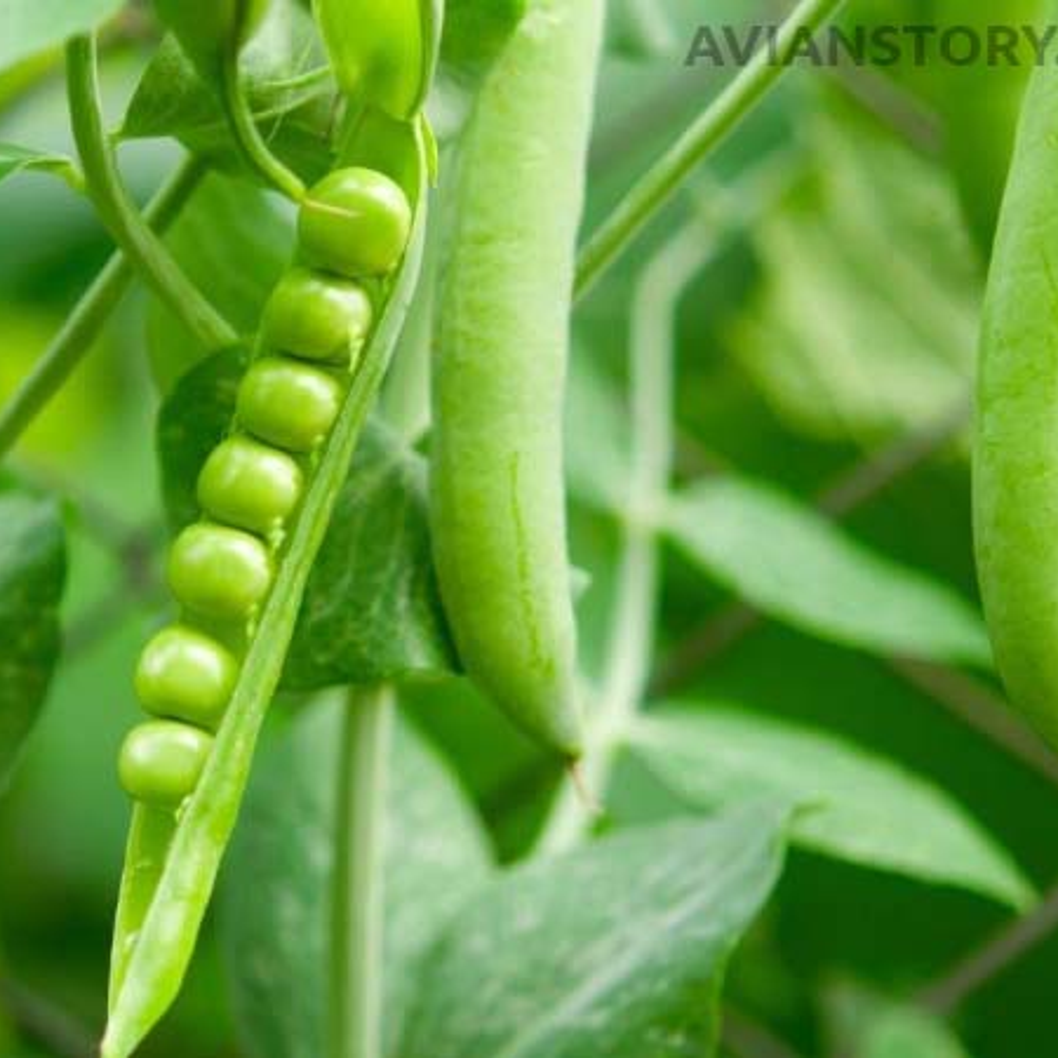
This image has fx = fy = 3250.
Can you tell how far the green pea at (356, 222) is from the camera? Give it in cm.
25.5 cm
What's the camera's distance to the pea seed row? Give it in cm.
25.5 cm
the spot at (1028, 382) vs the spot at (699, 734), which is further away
the spot at (699, 734)
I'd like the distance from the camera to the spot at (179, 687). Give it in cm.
25.3 cm
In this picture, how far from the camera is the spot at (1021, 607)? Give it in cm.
27.2 cm
